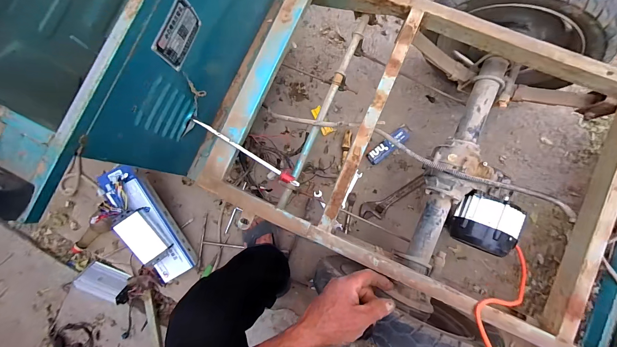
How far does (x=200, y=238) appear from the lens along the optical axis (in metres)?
0.925

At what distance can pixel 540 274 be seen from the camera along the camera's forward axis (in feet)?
2.787

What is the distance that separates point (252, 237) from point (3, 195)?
58.1 centimetres

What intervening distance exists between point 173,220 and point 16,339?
683 mm

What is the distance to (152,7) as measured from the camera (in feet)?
1.261

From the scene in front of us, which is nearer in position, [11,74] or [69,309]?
[11,74]

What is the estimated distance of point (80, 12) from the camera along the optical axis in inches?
23.15

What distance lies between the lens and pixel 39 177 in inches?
13.55

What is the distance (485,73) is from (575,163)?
484 millimetres

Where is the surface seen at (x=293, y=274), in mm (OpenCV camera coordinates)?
(-50, 341, 929)

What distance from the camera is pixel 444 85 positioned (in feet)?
3.083

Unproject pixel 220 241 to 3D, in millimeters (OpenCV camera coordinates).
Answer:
(-298, 228, 926)

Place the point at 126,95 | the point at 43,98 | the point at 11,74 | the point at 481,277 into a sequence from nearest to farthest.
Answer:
1. the point at 126,95
2. the point at 11,74
3. the point at 43,98
4. the point at 481,277

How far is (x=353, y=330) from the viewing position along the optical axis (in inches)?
13.59

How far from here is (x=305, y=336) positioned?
0.351 m

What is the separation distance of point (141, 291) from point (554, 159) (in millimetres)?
1420

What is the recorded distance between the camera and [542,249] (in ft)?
2.825

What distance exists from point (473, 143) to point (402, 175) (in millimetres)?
276

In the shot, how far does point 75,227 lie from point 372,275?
1093mm

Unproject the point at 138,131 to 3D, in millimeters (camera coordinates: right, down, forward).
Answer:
(-286, -70, 462)

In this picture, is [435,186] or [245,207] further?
[435,186]

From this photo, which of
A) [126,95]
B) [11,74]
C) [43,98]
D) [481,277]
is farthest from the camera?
[481,277]

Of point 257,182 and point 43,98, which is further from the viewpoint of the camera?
point 257,182
